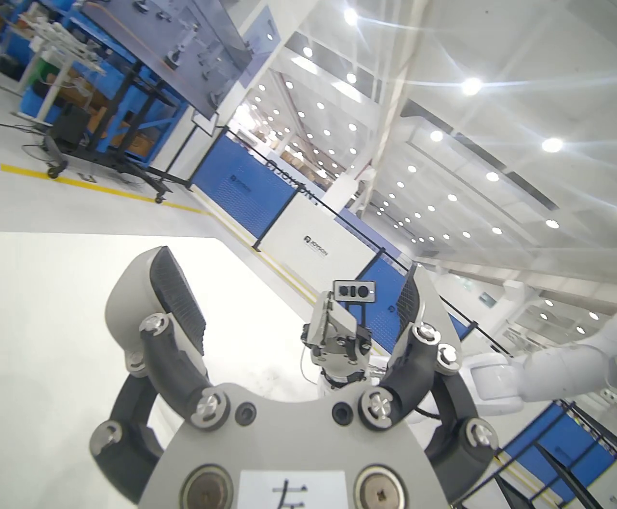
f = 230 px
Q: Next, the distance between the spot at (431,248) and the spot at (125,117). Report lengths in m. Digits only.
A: 6.852
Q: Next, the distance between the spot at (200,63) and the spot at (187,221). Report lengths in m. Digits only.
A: 1.531
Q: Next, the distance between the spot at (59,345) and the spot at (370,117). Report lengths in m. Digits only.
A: 4.965
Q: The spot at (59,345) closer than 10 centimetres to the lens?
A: No.
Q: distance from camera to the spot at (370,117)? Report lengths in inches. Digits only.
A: 163.4
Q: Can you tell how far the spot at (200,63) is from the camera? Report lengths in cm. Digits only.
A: 204.6
